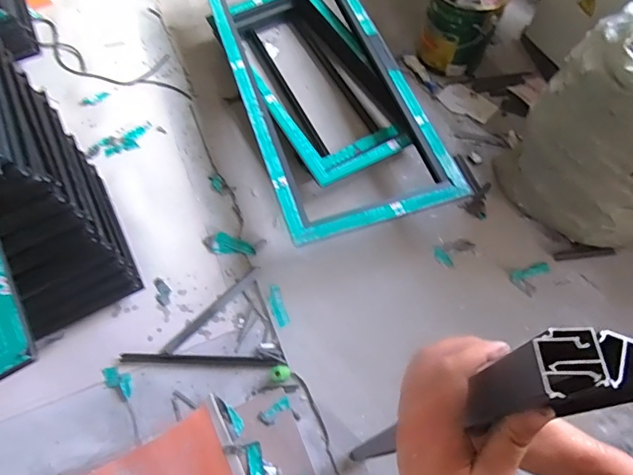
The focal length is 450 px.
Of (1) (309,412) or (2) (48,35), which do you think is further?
(2) (48,35)

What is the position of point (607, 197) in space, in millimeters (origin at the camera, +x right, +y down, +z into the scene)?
(806, -110, 1287)

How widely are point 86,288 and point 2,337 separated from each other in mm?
712

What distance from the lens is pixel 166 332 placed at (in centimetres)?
140.4

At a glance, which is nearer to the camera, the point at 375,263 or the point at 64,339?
the point at 64,339

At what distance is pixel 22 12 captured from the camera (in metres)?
1.737

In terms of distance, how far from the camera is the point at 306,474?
1.244 metres

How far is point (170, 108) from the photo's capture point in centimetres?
182.8

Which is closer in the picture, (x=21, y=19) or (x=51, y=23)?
(x=21, y=19)

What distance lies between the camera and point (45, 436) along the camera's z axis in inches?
50.07

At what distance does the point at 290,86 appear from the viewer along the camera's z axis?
6.156 feet

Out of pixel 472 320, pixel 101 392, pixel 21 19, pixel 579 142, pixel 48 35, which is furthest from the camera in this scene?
pixel 48 35

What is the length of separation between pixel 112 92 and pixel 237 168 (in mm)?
680

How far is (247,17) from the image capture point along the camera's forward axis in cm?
195.3

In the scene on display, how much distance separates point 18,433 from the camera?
4.176ft

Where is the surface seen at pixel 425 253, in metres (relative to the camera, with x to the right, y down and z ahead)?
(0.370, 0.054, 1.560)

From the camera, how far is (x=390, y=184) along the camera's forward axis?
5.609 ft

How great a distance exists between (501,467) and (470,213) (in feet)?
4.781

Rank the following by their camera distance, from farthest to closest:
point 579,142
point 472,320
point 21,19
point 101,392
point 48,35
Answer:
point 48,35 → point 21,19 → point 472,320 → point 101,392 → point 579,142

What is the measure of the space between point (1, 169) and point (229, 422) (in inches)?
34.60

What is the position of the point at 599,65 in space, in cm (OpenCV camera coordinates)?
(70.2, -42.9, 115.2)

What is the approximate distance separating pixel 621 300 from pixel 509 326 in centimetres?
38.8

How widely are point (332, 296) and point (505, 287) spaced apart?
57.9 centimetres
